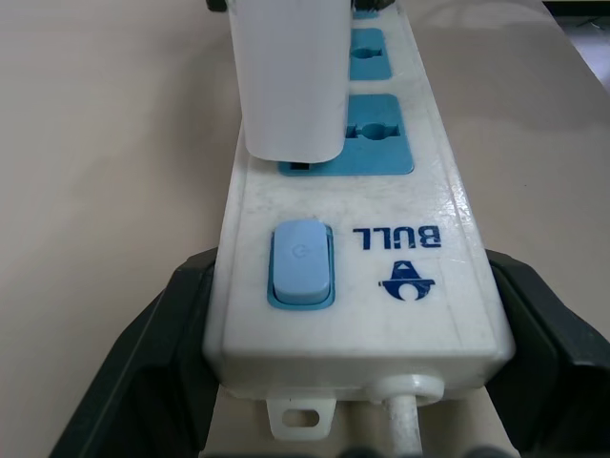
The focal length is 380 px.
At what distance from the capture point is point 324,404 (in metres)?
0.081

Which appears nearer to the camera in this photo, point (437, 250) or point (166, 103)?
point (437, 250)

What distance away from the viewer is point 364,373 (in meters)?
0.071

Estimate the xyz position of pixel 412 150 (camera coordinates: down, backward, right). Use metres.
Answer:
(-0.021, -0.098, 0.028)

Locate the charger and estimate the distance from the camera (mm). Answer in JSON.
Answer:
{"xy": [289, 77], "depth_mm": 70}

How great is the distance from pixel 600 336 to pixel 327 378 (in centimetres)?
4.7

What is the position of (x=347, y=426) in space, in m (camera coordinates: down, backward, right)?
(0.046, -0.087, 0.010)

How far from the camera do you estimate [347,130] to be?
103mm

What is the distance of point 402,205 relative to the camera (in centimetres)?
8.5

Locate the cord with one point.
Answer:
(403,434)

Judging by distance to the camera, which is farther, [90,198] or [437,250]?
[90,198]

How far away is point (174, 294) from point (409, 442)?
0.050m

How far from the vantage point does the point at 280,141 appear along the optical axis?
0.084 m

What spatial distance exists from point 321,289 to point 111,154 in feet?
0.364

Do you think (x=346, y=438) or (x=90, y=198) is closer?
(x=346, y=438)

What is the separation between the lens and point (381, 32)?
0.447ft

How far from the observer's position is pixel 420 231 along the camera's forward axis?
0.081 meters

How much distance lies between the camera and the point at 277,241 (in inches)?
3.01
